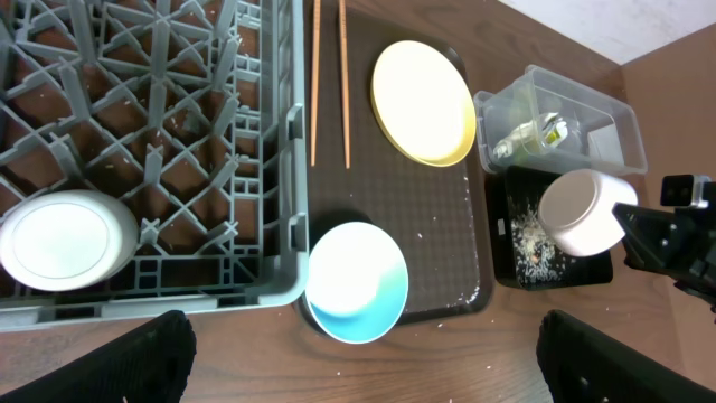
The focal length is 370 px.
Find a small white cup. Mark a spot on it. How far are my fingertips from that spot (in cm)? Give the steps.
Where the fingertips would meet: at (357, 330), depth ≈ 9.5 cm
Small white cup: at (580, 197), depth ≈ 45.1 cm
Forward = object depth − fingertip depth = 45.1 − 9.5 = 35.6 cm
Right of the fingertips ≈ 27.4 cm
Down from the fingertips ≈ -4.0 cm
Total distance = √(forward² + right² + down²) = √(35.6² + 27.4² + (-4.0)²) = 45.1 cm
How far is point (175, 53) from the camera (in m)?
0.353
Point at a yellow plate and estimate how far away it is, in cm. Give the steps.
Location: (423, 108)
Opposite edges: (393, 45), (452, 163)
Size in pixels = √((452 − 393)² + (163 − 45)²) = 132 px
True size ≈ 18.2 cm
Depth = focal length × true size / size in pixels = 370 × 18.2 / 132 = 51.0 cm
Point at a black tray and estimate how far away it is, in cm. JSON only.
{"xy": [418, 199], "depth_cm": 48.7}
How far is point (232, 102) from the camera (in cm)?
31.7
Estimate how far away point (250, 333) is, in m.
0.350
